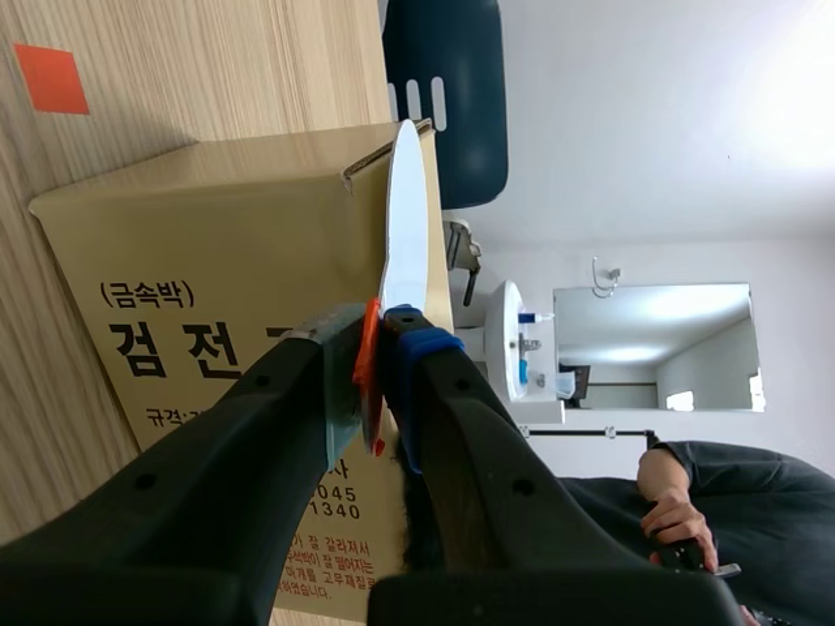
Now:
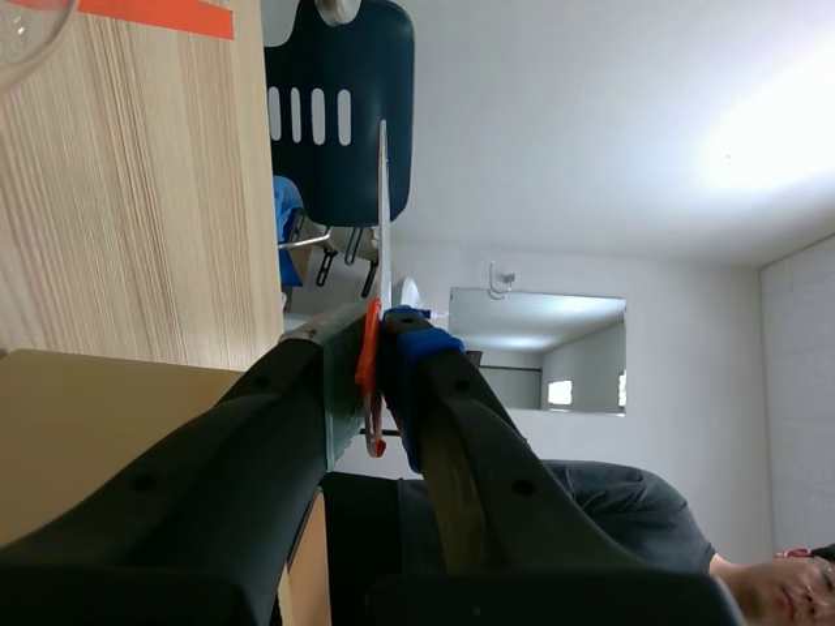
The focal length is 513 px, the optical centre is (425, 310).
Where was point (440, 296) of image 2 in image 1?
[543, 299]
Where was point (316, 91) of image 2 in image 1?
[410, 83]
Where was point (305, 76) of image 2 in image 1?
[399, 63]
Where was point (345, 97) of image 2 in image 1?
[438, 84]
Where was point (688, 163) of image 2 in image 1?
[809, 119]
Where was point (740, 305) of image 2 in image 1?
out of view
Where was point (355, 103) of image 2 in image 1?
[448, 89]
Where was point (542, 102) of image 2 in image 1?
[634, 75]
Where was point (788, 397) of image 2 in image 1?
out of view
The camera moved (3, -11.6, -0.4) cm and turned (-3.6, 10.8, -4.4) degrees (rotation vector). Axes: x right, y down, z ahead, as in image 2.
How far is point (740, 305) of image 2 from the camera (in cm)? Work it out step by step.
Same point in image 1: out of view, so can't triangulate
Depth ≈ 259.9 cm
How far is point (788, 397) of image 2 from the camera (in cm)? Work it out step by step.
Same point in image 1: out of view, so can't triangulate
Depth ≈ 239.8 cm
